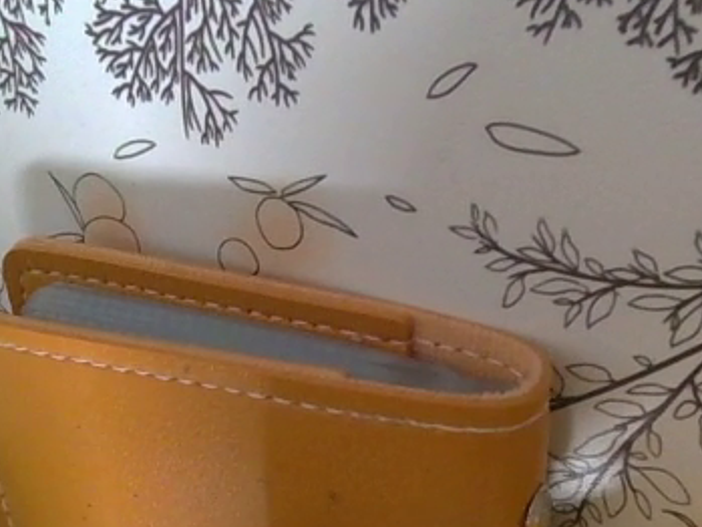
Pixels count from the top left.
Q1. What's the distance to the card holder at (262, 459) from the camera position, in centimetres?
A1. 8.5

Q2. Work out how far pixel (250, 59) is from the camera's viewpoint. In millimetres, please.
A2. 88

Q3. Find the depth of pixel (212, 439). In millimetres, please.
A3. 87

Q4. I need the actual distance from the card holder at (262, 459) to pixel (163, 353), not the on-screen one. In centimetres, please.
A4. 1.6

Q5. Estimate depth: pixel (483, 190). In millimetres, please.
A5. 78

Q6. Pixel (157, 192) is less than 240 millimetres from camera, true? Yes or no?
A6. yes

